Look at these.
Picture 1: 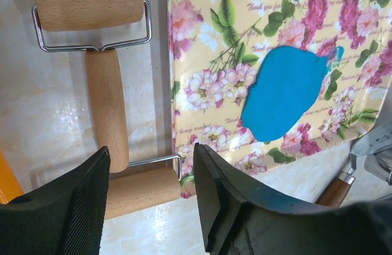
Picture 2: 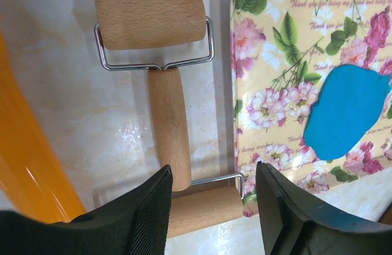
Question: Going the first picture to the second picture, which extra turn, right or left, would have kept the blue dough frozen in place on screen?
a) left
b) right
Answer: b) right

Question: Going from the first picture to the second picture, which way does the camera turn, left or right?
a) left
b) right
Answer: a) left

